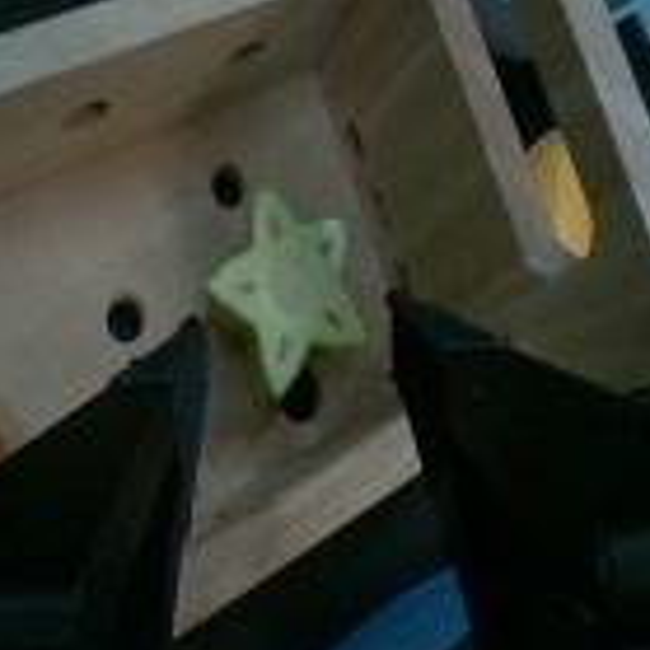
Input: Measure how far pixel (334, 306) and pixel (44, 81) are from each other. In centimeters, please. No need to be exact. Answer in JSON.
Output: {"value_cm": 10}
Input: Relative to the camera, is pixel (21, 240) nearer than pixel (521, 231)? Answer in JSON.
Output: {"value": false}
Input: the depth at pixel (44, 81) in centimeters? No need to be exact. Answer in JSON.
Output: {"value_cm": 18}
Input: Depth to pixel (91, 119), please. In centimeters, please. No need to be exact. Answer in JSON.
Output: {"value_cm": 21}
